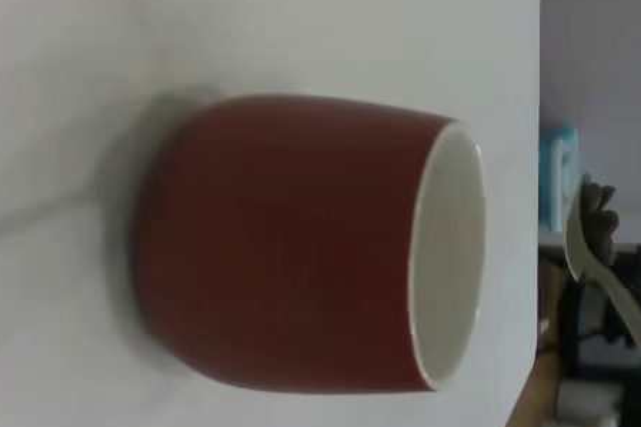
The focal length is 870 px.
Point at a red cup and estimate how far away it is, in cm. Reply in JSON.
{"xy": [309, 230], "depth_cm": 21.5}
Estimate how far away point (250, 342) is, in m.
0.231
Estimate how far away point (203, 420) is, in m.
0.294
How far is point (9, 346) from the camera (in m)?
0.214
